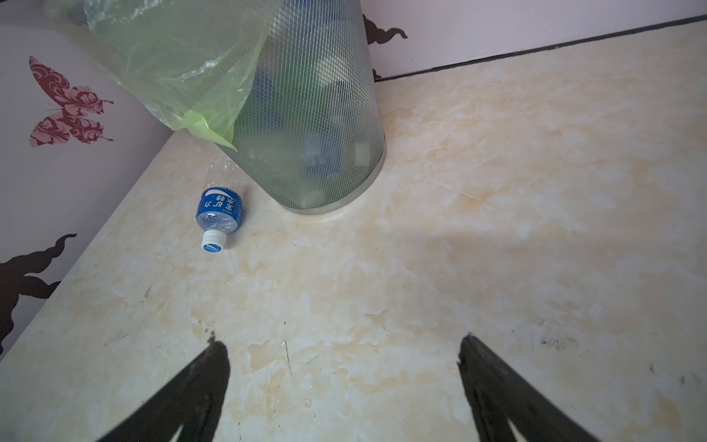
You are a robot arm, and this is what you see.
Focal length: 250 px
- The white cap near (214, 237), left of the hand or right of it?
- Left
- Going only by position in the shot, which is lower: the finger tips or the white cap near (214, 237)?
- The finger tips
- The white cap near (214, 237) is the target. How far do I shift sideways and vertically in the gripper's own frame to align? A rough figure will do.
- Left: 7 in; down: 4 in
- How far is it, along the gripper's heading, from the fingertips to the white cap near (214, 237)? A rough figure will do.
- 10 in
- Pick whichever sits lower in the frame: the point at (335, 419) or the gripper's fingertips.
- The point at (335, 419)
